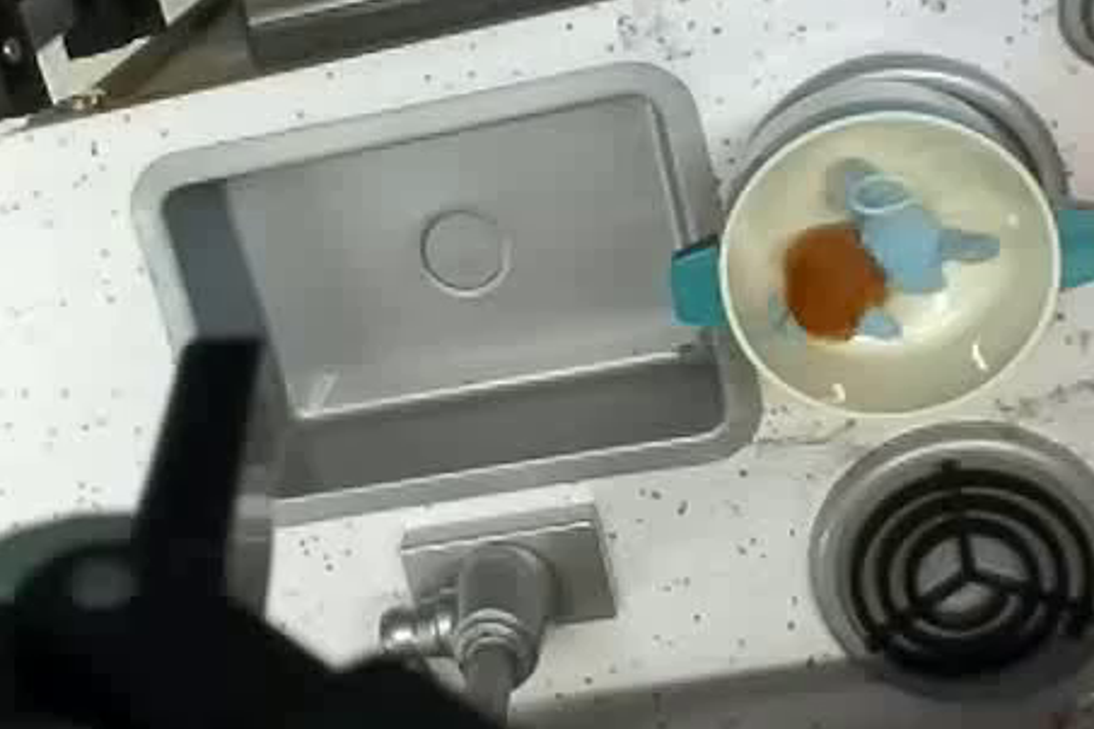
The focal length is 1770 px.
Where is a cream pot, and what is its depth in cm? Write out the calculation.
Pixel: (967, 336)
Edge pixels: (751, 166), (1024, 356)
Size in pixels = √((1024 - 751)² + (356 - 166)²) = 333 px
Real size ≈ 12.6 cm
Depth = focal length · real size / size in pixels = 1770 · 12.6 / 333 = 67.0 cm
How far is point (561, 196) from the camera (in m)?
0.831
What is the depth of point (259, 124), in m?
0.774
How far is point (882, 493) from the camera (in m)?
0.760
